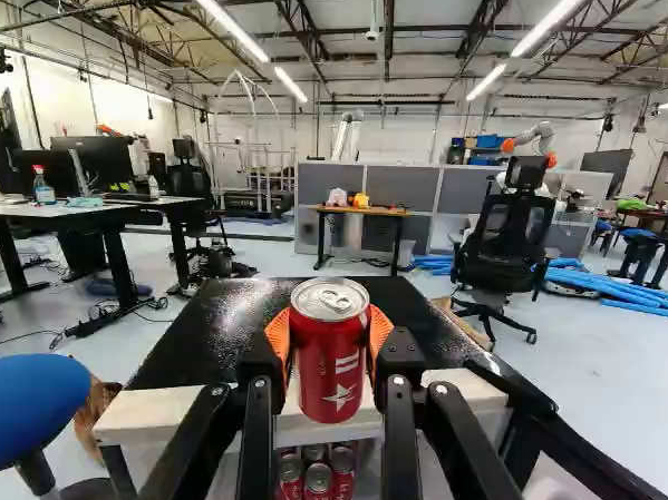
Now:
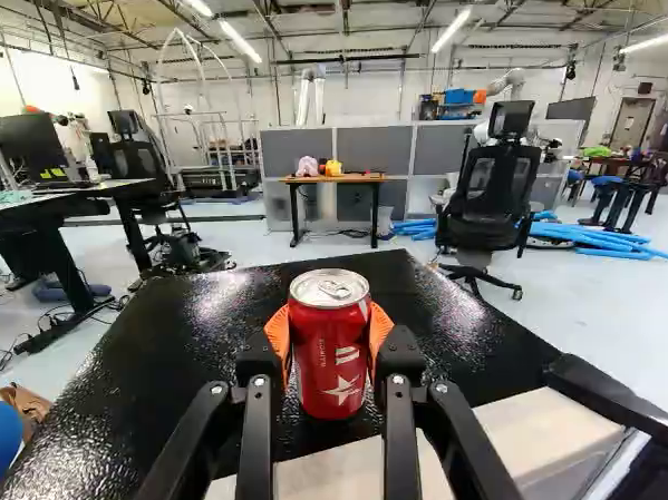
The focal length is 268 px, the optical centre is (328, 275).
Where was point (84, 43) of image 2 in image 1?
[155, 76]
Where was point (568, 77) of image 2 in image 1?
[605, 129]
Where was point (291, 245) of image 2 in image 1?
[314, 268]
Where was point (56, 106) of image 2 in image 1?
[124, 127]
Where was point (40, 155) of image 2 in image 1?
[112, 170]
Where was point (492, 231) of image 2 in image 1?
[504, 272]
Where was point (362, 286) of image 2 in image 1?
moved
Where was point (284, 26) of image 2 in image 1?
[330, 71]
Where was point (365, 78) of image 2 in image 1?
[401, 120]
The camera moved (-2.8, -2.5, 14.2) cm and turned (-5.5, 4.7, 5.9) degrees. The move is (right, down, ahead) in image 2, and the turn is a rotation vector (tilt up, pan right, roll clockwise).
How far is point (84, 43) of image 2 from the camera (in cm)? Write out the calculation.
Match in image 1: (155, 76)
Lens distortion: too large to triangulate
Depth ≈ 560.4 cm
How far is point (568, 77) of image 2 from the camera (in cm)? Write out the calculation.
Match in image 1: (605, 129)
Lens distortion: too large to triangulate
Depth ≈ 643.0 cm
